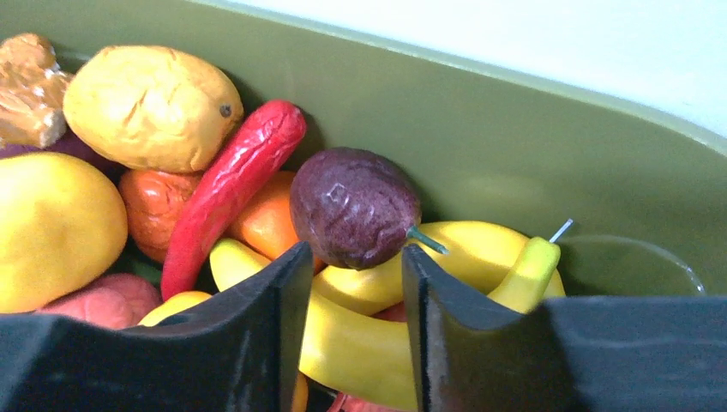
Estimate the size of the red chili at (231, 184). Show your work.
True size: about 11.2 cm
Edges: (160, 281), (291, 104)
Apparent size = sqrt((291 - 160)^2 + (281 - 104)^2) = 220 px
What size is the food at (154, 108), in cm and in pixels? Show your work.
True size: about 6.9 cm
Edges: (76, 74), (224, 139)
Apparent size = sqrt((224 - 76)^2 + (139 - 74)^2) = 162 px
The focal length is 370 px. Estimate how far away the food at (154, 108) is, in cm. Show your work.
Depth = focal length * true size / apparent size = 370 * 6.9 / 162 = 15.8 cm
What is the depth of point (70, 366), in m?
0.03
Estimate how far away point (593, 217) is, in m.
0.16
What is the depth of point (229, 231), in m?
0.19
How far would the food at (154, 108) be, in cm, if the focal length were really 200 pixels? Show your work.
Depth = focal length * true size / apparent size = 200 * 6.9 / 162 = 8.5 cm
